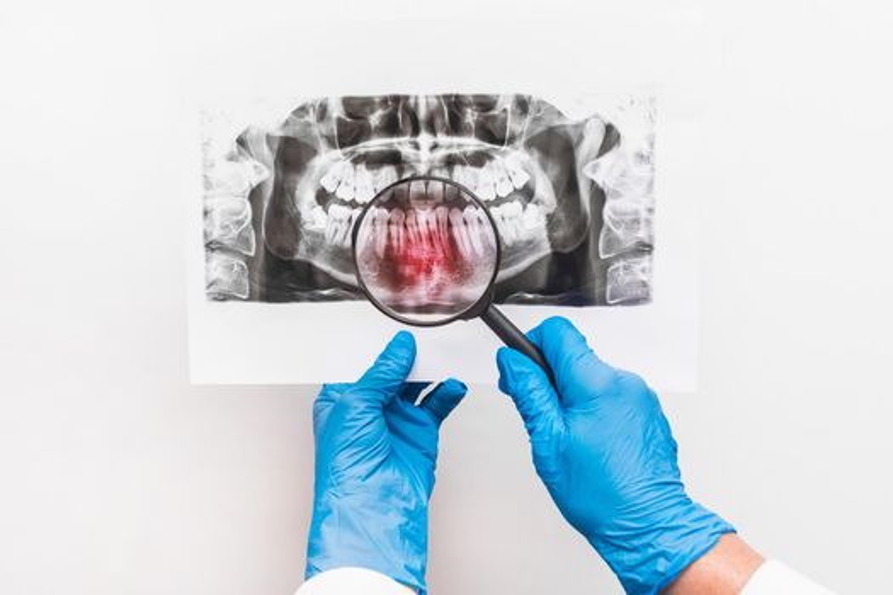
[INFO] the magnifying glass span across: 8.4 centimetres.
[INFO] longest extent of the dental x-ray film near column 485, row 152: 29.1 centimetres.
[INFO] line length the magnifying glass near column 432, row 257 to the black magnifier rim near column 405, row 318: 3.8 centimetres.
[INFO] width across the black magnifier rim: 8.5 centimetres.
